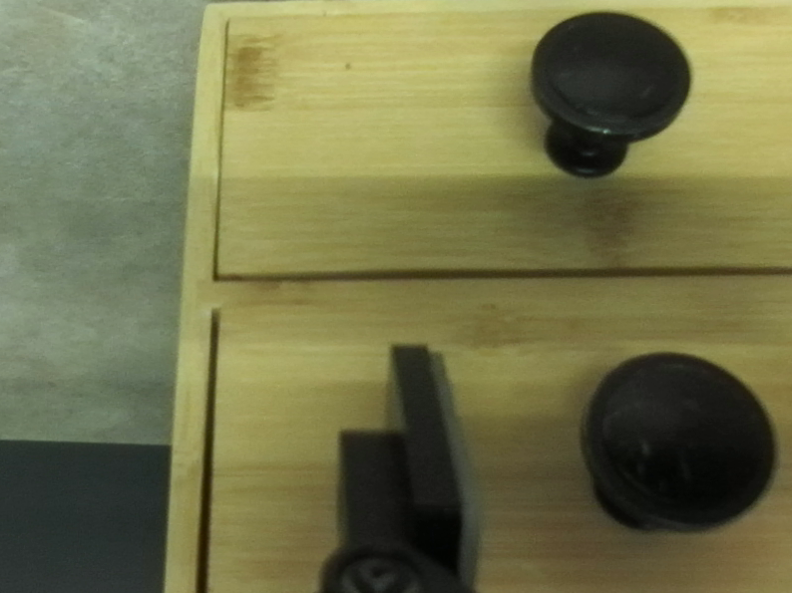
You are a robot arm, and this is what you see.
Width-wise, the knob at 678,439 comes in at 31 mm.
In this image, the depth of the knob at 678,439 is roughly 176 mm.
